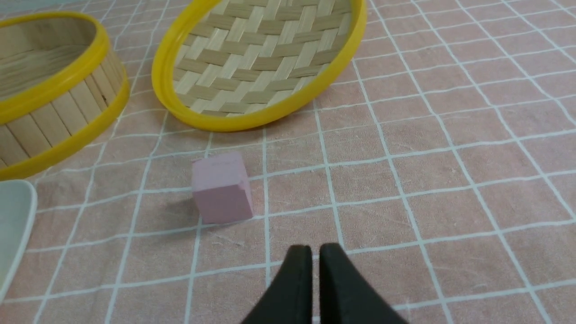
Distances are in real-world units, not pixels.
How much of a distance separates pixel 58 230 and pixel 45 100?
11.2 centimetres

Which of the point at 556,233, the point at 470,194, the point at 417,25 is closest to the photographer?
the point at 556,233

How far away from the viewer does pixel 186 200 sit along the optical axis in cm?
30.6

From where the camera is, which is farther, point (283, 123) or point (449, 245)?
point (283, 123)

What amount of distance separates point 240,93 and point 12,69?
275 millimetres

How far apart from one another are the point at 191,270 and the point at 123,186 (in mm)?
108

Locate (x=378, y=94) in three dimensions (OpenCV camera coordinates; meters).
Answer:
(0.075, -0.069, 0.374)

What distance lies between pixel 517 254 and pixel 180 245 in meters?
0.21

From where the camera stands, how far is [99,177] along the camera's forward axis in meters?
0.34

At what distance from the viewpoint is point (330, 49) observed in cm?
36.3

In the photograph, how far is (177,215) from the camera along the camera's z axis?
296 millimetres

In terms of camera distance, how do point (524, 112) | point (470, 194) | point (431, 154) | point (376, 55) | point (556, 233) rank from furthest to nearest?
point (376, 55) → point (524, 112) → point (431, 154) → point (470, 194) → point (556, 233)

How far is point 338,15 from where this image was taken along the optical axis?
381 mm

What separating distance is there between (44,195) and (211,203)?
0.518 feet

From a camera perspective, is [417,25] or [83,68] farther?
[417,25]

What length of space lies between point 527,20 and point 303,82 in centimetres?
26.8

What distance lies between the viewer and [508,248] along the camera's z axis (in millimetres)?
240

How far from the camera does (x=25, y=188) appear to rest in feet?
0.99

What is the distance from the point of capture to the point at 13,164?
1.132ft

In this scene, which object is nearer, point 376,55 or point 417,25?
point 376,55

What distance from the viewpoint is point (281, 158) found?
1.061 ft

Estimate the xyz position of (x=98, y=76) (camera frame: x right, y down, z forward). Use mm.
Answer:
(-183, -86, 379)

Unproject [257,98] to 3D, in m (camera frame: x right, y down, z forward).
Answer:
(-0.036, -0.064, 0.370)
